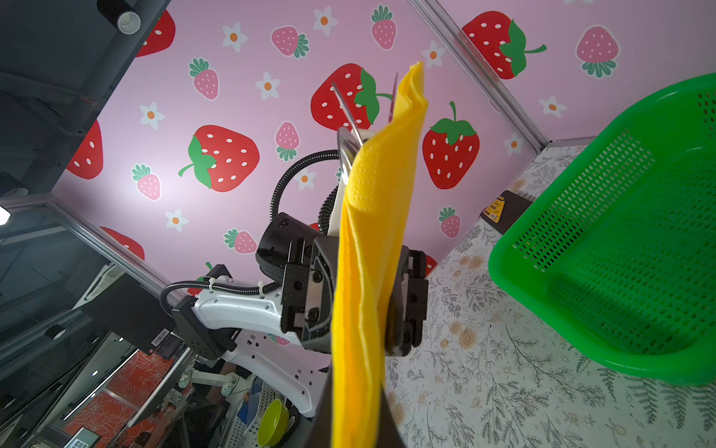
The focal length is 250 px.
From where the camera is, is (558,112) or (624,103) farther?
(558,112)

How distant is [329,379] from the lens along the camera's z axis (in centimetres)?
7.3

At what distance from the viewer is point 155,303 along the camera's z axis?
0.819 metres

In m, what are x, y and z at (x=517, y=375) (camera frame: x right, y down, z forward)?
(0.244, 0.220, 0.375)

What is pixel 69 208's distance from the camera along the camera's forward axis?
68.7cm

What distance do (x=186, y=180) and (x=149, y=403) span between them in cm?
68.6

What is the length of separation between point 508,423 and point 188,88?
91.7 cm

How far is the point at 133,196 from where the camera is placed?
69.2cm

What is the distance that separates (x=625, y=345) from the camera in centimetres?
29.7

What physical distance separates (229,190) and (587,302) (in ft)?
2.587

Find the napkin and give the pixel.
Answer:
[371,232]

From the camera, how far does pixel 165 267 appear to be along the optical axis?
737mm

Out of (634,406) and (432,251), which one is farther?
(432,251)

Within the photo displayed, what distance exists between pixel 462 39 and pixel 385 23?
204 mm

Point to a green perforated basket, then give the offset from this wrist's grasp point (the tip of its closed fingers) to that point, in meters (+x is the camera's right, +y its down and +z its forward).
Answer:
[619,252], offset (0.387, -0.003, 0.270)

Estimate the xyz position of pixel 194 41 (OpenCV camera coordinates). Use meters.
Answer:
(-0.403, -0.417, 0.630)

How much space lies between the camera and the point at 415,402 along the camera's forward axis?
484mm

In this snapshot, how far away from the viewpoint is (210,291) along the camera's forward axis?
0.360 meters
